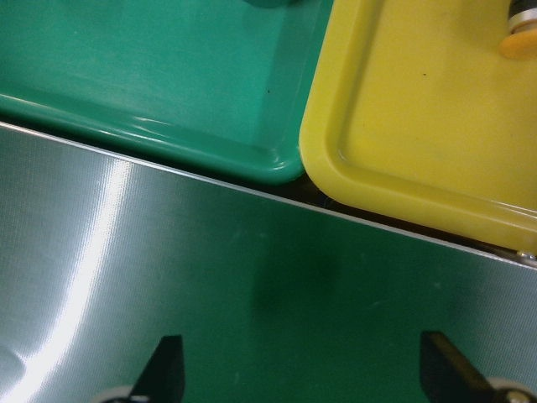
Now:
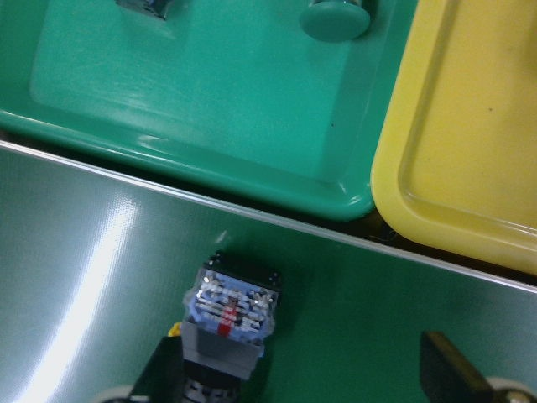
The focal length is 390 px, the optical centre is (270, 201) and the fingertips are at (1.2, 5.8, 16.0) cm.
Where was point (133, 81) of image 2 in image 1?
[72, 48]
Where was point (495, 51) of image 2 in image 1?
[428, 16]
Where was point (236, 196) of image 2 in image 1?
[178, 163]
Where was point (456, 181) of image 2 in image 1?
[391, 148]
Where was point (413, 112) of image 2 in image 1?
[340, 74]
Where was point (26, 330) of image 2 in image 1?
out of view
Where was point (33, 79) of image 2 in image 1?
out of view
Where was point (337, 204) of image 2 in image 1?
[268, 168]
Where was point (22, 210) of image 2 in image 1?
out of view
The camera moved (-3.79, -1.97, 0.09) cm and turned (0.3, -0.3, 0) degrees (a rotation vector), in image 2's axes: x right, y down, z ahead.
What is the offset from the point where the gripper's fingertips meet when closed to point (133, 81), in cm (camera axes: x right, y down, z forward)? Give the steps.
Same point in image 1: (72, 48)
Lens distortion: small
Without the rotation = (72, 48) rotated by (-0.3, 0.3, 0) degrees = (75, 51)
Parallax in x = 75 - 133 = -58 px
Pixels from centre = 75 - 270 = -195 px
Depth = (focal length * move right - pixels from centre * move ahead) / parallax = (390 * (-3.79) - (-195) * 0.09) / (-58) = (-1478.1 - (-17.55)) / (-58) = -1460.55 / (-58) = 25.2 cm
Right of the camera = (x - centre x) * depth / focal length = (133 - 270) * 25.2 / 390 = -8.9 cm
Down from the camera = (y - centre y) * depth / focal length = (81 - 201) * 25.2 / 390 = -7.8 cm
Offset = (right, down, depth) - fingertips = (-8.9, -7.8, 25.2) - (1.2, 5.8, 16.0) = (-10.1, -13.6, 9.2) cm
Between the fingers? no
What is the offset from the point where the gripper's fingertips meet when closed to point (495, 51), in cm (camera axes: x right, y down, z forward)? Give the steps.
Same point in image 1: (428, 16)
Lens distortion: small
Without the rotation = (428, 16) rotated by (-0.3, 0.3, 0) degrees = (430, 18)
Parallax in x = 430 - 495 = -65 px
Pixels from centre = 430 - 270 = 160 px
Depth = (focal length * move right - pixels from centre * move ahead) / parallax = (390 * (-3.79) - 160 * 0.09) / (-65) = (-1478.1 - 14.4) / (-65) = -1492.5 / (-65) = 23.0 cm
Right of the camera = (x - centre x) * depth / focal length = (495 - 270) * 23.0 / 390 = 13.3 cm
Down from the camera = (y - centre y) * depth / focal length = (51 - 201) * 23.0 / 390 = -8.8 cm
Offset = (right, down, depth) - fingertips = (13.3, -8.8, 23.0) - (1.2, 5.8, 16.0) = (12.1, -14.6, 7.0) cm
Between the fingers? no
